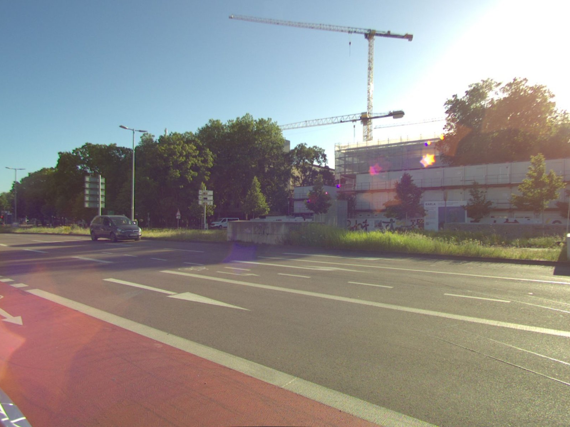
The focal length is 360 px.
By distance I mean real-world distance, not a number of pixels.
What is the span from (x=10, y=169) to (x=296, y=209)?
48.4m

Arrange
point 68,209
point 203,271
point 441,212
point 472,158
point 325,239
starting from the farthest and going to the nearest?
point 68,209 → point 472,158 → point 441,212 → point 325,239 → point 203,271

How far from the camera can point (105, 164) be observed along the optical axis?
73.2 meters

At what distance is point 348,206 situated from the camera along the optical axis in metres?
52.1

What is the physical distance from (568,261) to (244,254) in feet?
34.0

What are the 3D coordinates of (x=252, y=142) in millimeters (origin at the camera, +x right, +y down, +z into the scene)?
(-7175, -15341, 78293)

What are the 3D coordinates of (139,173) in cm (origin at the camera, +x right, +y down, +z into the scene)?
(-2611, -702, 6241)

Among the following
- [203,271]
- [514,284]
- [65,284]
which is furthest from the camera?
[203,271]

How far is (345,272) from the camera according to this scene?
9.21 meters

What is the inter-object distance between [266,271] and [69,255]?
32.4ft

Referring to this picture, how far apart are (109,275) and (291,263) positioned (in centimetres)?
524

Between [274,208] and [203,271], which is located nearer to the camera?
[203,271]

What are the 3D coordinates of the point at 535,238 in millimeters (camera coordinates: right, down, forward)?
(17112, 1695, 25002)

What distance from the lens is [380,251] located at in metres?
13.3

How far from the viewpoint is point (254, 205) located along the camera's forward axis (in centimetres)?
4060

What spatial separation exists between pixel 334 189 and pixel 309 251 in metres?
59.3

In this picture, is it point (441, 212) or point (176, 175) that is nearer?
point (441, 212)

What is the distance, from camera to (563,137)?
48.9m

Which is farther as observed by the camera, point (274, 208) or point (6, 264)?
point (274, 208)

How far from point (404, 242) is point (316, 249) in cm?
359

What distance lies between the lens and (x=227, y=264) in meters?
11.4

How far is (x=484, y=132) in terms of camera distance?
2071 inches

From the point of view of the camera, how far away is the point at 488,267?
9608 mm
